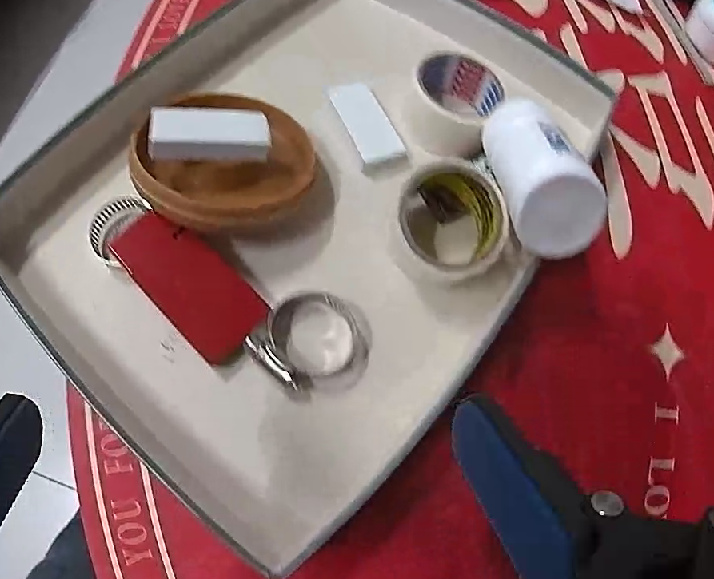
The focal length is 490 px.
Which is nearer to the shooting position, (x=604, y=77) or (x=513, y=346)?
(x=513, y=346)

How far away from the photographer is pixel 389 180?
0.23 m

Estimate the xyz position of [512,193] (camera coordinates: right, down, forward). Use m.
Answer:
(0.058, -0.034, 0.172)

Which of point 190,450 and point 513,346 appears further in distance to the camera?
point 513,346

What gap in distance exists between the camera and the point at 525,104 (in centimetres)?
19.8

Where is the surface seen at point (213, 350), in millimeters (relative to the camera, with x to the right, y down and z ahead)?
(-54, 24, 181)

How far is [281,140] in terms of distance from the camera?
0.21 m

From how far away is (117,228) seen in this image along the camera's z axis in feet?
0.65

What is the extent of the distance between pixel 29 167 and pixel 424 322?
7.57 inches

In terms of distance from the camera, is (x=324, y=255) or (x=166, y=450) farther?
(x=324, y=255)

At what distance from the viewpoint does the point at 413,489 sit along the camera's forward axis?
18.6cm

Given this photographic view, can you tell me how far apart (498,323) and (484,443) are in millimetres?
84

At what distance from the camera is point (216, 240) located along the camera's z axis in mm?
208

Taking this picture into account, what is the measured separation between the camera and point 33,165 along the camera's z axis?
186 mm

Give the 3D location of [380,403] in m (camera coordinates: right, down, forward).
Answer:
(0.011, 0.045, 0.194)

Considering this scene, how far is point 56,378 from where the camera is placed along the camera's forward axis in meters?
0.58

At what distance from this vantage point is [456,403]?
199 millimetres

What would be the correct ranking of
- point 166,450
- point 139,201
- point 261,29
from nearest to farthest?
point 166,450
point 139,201
point 261,29

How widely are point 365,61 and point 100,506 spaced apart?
265 millimetres

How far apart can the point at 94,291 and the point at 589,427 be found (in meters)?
0.23

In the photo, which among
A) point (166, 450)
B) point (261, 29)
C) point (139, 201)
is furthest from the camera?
point (261, 29)

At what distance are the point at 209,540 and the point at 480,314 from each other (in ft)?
0.48

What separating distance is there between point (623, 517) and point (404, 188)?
0.472 ft
